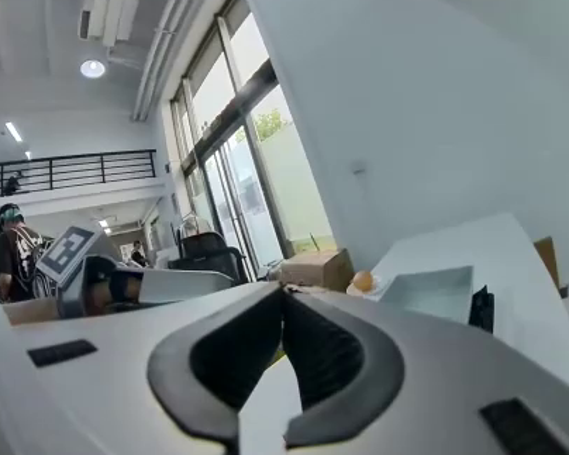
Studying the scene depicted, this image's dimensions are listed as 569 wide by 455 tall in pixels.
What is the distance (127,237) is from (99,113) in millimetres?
3664

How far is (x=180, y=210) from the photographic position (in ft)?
13.980

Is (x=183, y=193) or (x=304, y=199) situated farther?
(x=183, y=193)

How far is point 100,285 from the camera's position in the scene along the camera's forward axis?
0.153 m

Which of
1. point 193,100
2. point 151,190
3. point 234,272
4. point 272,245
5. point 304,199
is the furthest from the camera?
point 151,190

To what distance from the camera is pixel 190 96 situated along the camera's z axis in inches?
141.31

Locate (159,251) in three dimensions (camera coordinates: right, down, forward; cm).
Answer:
(-290.8, 65.7, 468.3)

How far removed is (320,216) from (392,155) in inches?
39.49

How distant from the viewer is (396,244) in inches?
42.94

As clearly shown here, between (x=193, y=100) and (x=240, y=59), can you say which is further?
(x=193, y=100)

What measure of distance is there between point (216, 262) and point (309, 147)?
109.5 centimetres

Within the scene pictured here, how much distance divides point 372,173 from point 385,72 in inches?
25.97

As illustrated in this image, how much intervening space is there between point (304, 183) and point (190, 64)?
382.6cm

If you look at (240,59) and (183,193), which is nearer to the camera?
(240,59)

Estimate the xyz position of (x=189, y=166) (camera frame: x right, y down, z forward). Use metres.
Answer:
(-2.012, -1.215, 4.112)

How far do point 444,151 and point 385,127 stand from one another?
38.3 centimetres

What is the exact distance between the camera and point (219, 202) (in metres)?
3.515

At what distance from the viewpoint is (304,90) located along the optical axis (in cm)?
145.1

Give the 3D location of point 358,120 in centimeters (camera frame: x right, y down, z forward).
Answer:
(50.2, -69.4, 125.0)

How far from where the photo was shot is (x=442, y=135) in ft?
3.082

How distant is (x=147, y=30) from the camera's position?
2.680 metres

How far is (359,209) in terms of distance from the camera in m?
1.450

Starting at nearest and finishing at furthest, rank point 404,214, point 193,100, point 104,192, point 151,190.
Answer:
point 404,214
point 193,100
point 104,192
point 151,190
